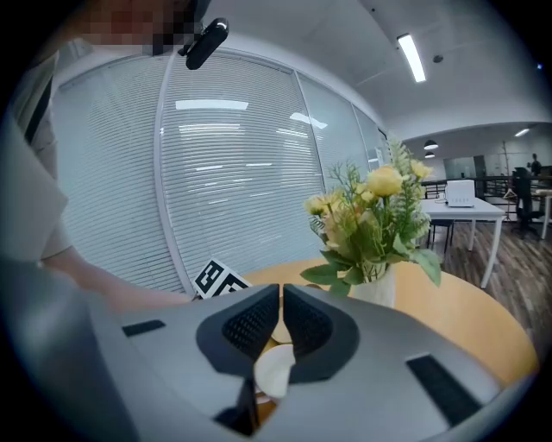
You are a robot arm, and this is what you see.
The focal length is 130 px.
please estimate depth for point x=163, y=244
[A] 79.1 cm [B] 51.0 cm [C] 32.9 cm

[B]

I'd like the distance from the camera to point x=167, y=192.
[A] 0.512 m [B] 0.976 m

[A]

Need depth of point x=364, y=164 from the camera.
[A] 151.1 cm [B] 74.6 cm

[A]

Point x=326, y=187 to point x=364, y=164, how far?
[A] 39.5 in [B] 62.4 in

[A]

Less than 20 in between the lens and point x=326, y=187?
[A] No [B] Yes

[A]

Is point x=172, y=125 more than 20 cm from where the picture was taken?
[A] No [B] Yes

[B]

